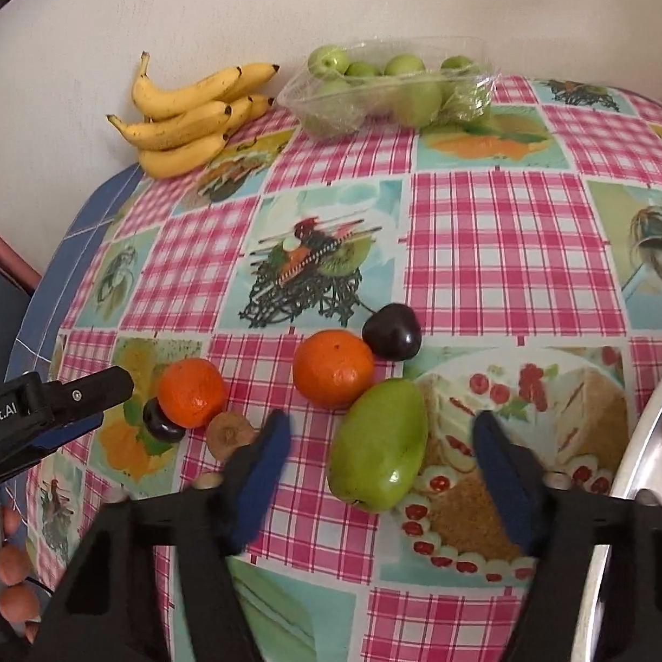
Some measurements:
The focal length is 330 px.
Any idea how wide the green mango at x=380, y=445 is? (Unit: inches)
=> Approximately 1.4 inches.
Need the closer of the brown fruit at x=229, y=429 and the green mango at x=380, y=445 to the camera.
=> The green mango.
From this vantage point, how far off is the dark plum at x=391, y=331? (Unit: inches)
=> Approximately 5.8 inches.
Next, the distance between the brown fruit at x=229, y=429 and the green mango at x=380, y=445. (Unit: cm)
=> Approximately 7.6 centimetres.
